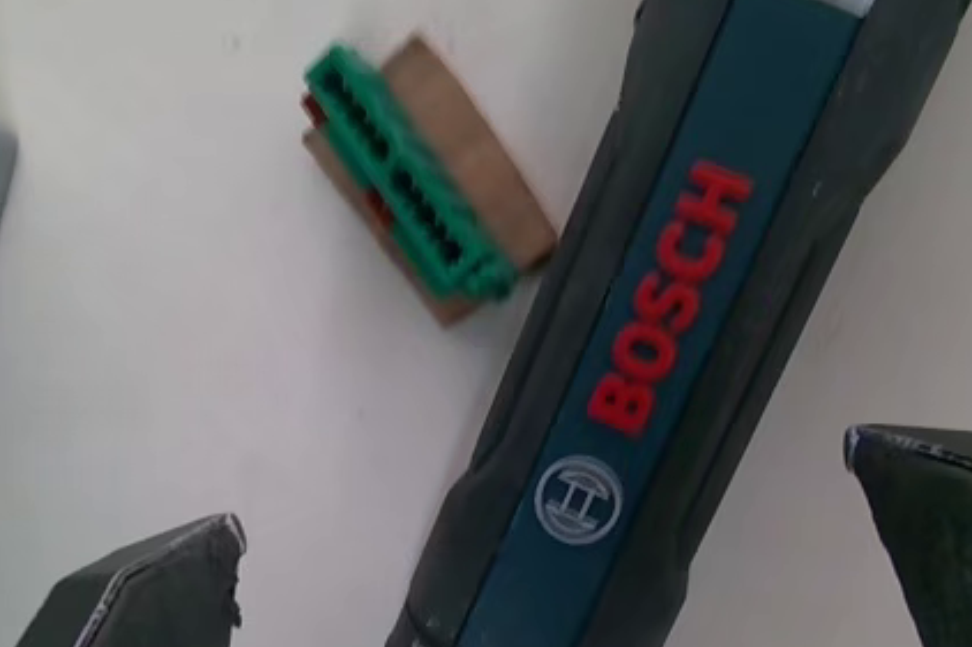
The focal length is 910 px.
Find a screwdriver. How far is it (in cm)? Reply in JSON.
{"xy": [795, 28], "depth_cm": 9.9}
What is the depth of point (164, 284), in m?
0.161
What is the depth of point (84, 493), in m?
0.170
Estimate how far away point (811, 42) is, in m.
0.099
